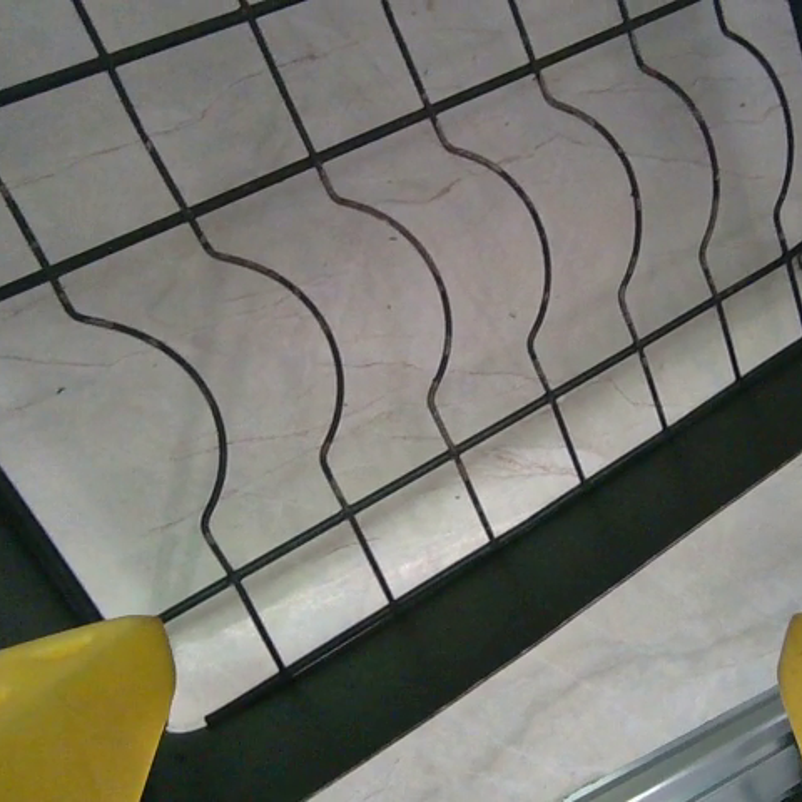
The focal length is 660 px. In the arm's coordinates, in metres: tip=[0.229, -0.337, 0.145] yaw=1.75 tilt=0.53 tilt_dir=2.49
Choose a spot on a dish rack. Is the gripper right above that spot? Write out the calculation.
Dish rack: at (336, 697)
Where the gripper would land: (315, 479)
Offset right in the picture ≈ -0.002 m
Offset up in the picture ≈ -0.056 m
Picture right, in the arm's axes = (cos(yaw), sin(yaw)) = (cos(1.75), sin(1.75)) = (-0.178, 0.984)
Picture up, in the arm's axes = (-sin(yaw), cos(yaw)) = (-0.984, -0.178)
Move = offset right · picture right + offset up · picture up = -0.002 · (-0.178, 0.984) + (-0.056) · (-0.984, -0.178) = (0.055, 0.008) m
New position = tip + move = (0.229, -0.337) + (0.055, 0.008) = (0.284, -0.329) m
Length of the move = √(0.055² + 0.008²) = 0.056 m
Lined up (within 0.02 m)? 0.056 ≥ 0.02, so no
